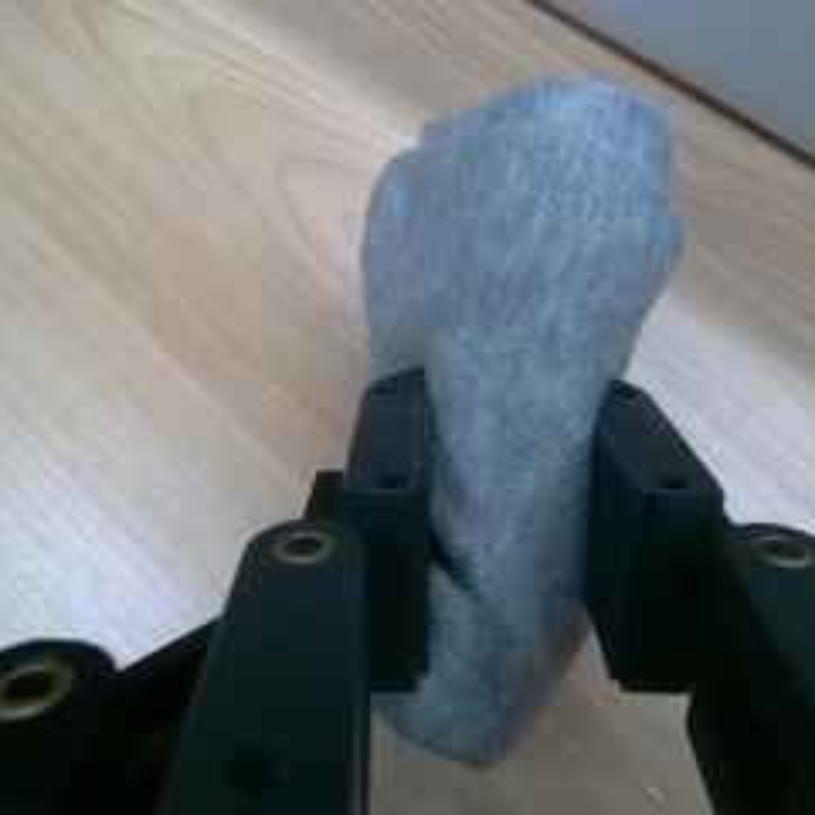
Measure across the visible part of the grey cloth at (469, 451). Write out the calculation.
Physical span: about 8.0 cm
Endpoints: (401, 732), (560, 79)
Apparent span = sqrt((560 - 401)^2 + (732 - 79)^2) = 672 px
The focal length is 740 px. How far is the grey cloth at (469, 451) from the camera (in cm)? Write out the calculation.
Depth = focal length * physical span / apparent span = 740 * 8.0 / 672 = 8.8 cm
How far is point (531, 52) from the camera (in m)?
0.171
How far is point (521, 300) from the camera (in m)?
0.086
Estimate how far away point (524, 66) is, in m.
0.170
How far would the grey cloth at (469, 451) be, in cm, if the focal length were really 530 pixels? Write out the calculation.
Depth = focal length * physical span / apparent span = 530 * 8.0 / 672 = 6.3 cm
